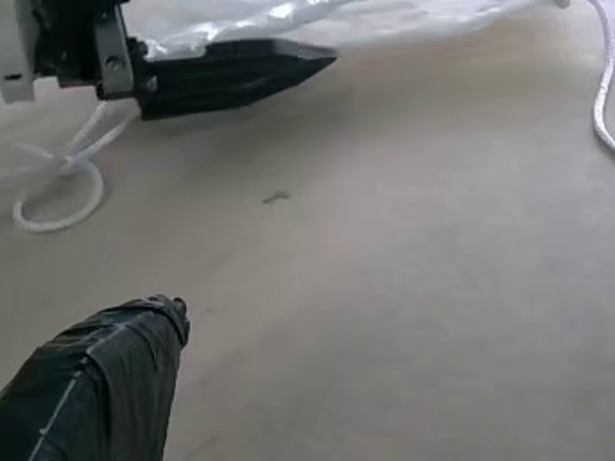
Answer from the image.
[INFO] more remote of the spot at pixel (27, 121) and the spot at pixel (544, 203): the spot at pixel (27, 121)
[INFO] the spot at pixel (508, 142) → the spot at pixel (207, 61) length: 117mm
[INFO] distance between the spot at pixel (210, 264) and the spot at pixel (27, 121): 166mm
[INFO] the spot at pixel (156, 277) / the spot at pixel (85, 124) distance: 126mm
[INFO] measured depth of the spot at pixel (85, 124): 313mm
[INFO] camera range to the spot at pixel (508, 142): 231mm
